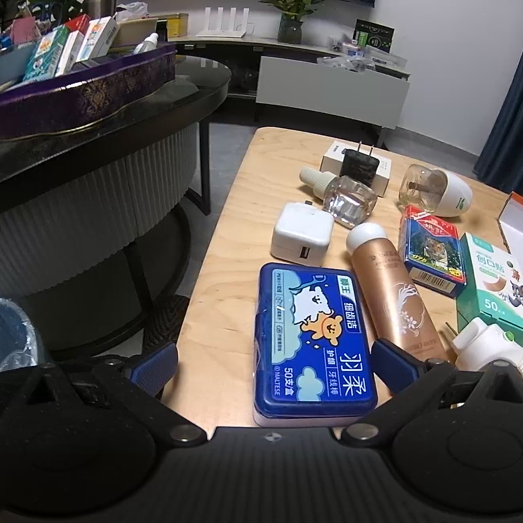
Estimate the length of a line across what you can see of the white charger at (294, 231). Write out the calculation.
Actual span ≈ 3.9 cm
Edge pixels: (274, 227), (330, 239)
Span in pixels = √((330 - 274)² + (239 - 227)²) = 57 px
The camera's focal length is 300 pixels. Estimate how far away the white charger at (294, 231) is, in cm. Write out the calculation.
Distance from the camera = focal length · actual span / span in pixels = 300 · 3.9 / 57 = 20.5 cm
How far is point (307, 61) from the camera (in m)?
0.988
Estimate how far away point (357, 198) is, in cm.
25.0
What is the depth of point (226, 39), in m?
1.017
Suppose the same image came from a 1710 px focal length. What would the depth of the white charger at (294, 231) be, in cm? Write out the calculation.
Distance from the camera = focal length · actual span / span in pixels = 1710 · 3.9 / 57 = 117.0 cm
